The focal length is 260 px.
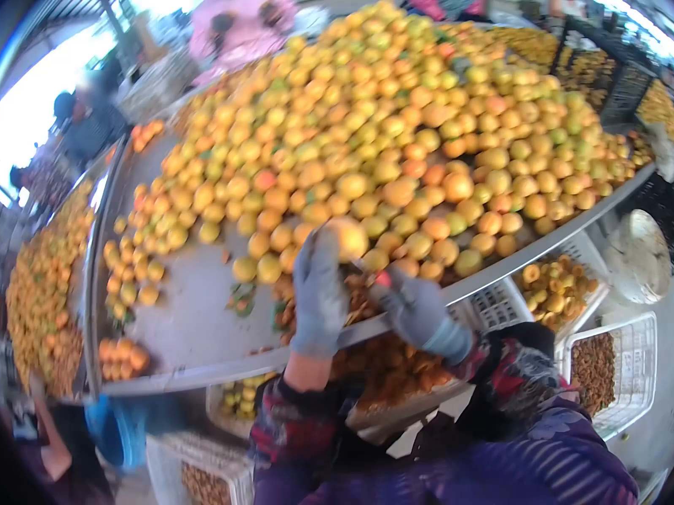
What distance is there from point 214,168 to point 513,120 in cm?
67.7

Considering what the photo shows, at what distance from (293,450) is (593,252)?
884 mm

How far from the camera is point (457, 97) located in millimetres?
453

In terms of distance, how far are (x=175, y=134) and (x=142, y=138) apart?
216mm

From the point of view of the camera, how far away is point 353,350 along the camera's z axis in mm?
608

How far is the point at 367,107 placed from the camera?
47.6 cm

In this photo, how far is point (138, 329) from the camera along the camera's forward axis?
0.475 m

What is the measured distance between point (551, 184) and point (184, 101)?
1246 mm

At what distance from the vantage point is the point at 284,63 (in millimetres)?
473

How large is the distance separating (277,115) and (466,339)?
55.0 centimetres

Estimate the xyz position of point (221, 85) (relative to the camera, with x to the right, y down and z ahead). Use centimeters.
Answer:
(-44.5, -61.1, 74.3)

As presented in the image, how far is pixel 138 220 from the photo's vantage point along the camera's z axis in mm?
544

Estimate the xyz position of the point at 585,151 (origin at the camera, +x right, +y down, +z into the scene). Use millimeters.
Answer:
(596, -240, 366)

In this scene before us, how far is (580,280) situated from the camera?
0.515 m

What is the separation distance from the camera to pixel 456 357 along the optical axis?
266 millimetres

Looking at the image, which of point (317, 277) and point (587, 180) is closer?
point (317, 277)

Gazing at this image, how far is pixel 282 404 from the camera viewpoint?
10.05 inches

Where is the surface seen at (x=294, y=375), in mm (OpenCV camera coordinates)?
(-49, 137, 264)

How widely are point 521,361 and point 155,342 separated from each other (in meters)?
0.688
